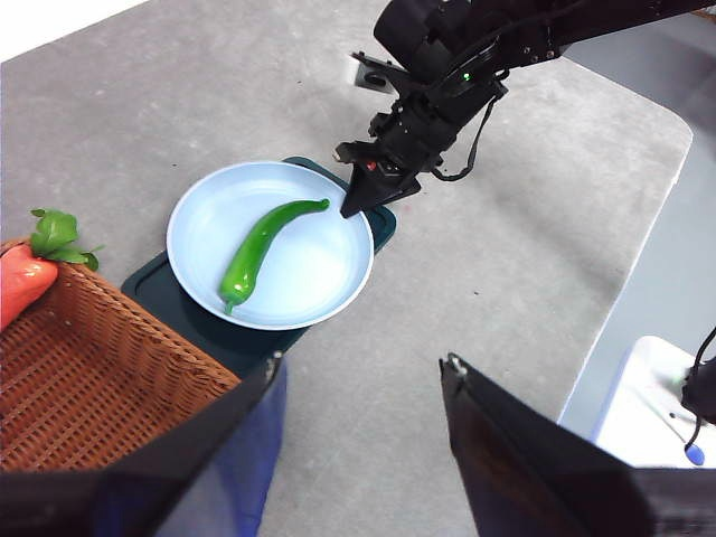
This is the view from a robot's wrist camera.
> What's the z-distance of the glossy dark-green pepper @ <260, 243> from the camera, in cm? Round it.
52
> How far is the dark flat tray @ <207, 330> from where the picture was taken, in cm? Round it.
47
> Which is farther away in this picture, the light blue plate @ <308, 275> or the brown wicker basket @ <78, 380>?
light blue plate
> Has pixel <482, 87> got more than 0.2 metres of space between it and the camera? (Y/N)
Y
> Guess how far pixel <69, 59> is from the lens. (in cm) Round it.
67
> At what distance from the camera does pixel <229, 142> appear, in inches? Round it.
25
